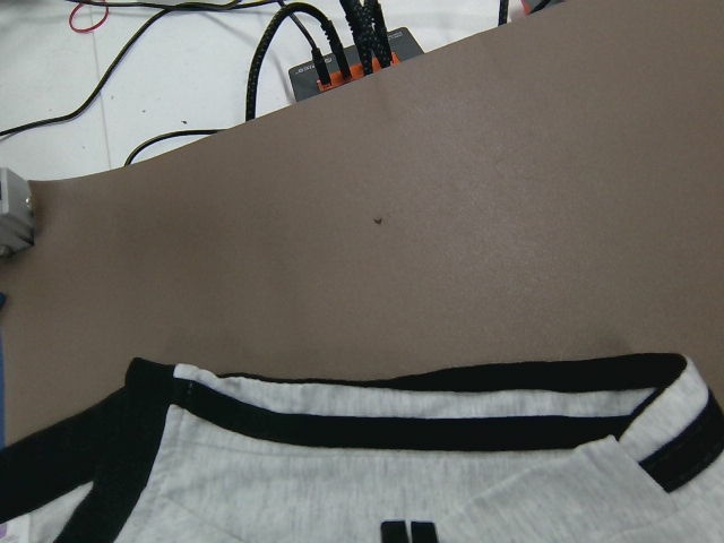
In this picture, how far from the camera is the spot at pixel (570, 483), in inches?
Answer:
6.7 inches
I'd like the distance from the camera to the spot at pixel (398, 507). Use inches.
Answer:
7.3 inches
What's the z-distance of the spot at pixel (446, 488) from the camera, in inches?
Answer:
7.3 inches
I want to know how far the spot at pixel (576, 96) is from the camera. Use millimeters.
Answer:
238 millimeters
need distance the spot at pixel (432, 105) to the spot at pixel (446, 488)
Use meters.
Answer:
0.168 meters
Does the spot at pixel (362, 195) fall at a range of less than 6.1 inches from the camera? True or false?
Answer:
False
